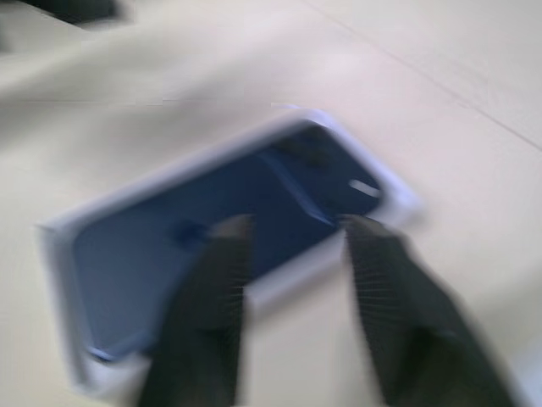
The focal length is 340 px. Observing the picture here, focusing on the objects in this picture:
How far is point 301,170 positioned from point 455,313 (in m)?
0.14

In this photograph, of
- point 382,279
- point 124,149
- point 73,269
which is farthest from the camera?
point 124,149

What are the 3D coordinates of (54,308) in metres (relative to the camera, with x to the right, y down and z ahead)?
(-0.102, 0.051, 0.160)

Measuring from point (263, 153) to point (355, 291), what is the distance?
5.10 inches

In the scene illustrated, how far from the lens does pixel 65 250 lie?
178 mm

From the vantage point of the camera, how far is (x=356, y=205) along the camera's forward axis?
0.17 metres

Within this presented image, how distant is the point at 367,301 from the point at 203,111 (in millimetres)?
195

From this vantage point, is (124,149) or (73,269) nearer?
(73,269)

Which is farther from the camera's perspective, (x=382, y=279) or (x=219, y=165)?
(x=219, y=165)

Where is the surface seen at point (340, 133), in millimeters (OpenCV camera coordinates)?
(46, -43, 208)

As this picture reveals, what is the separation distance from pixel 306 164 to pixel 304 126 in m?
0.03

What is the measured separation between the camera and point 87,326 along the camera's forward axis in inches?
5.99

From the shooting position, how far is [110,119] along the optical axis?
246 mm

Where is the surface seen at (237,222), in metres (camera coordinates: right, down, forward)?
(-0.008, 0.005, 0.088)

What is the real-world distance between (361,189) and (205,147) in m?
0.10

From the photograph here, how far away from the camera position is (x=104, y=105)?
25.5 centimetres

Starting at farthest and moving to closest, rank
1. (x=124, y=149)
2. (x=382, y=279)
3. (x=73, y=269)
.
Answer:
(x=124, y=149), (x=73, y=269), (x=382, y=279)

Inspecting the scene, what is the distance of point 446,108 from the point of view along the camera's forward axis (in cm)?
21.9

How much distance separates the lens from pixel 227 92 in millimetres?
247

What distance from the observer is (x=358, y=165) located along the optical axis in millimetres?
191

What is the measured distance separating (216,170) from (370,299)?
0.14 meters

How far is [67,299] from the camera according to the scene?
0.16m

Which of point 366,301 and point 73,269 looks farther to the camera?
point 73,269
